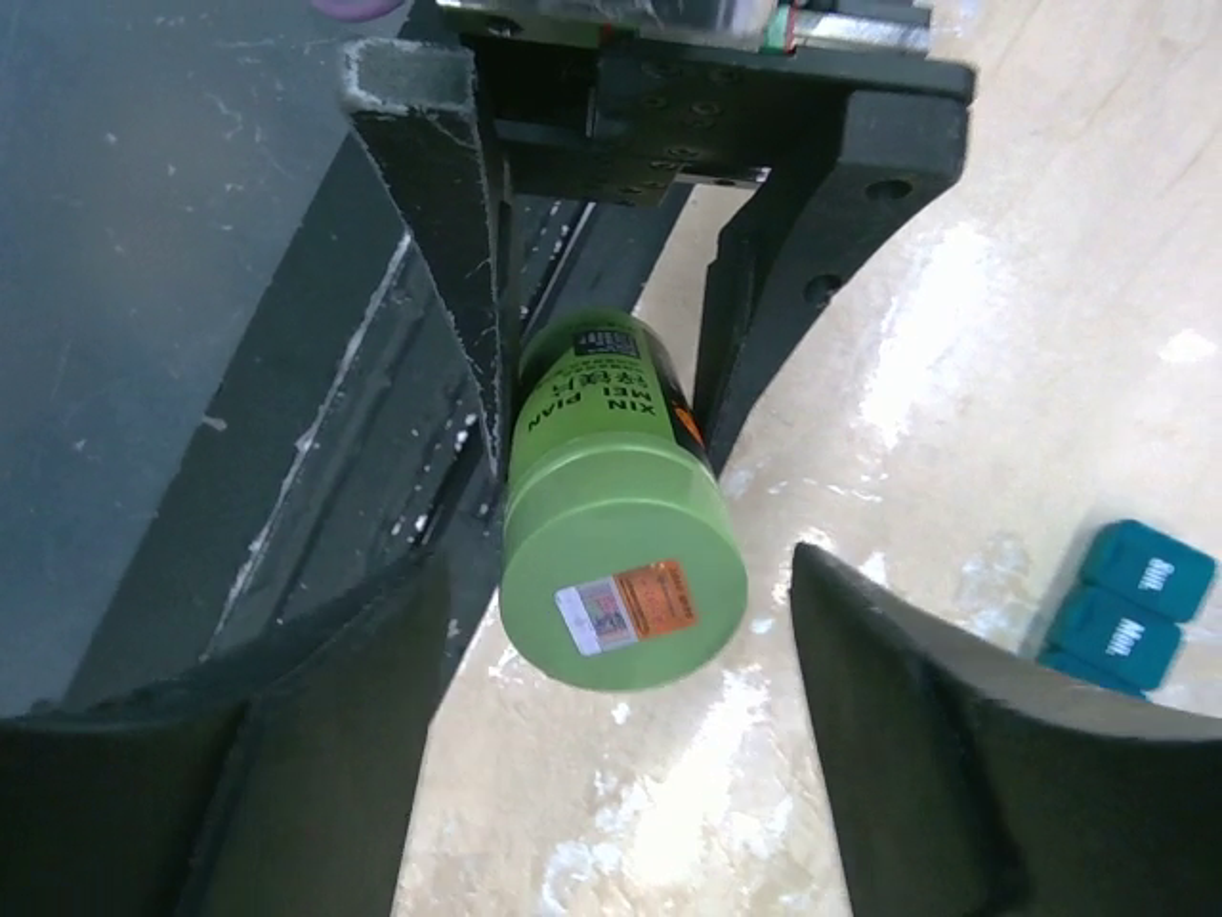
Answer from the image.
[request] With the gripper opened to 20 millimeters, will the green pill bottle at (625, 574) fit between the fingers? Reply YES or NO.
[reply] NO
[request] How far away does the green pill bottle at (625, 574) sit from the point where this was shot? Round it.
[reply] 14 centimeters from the camera.
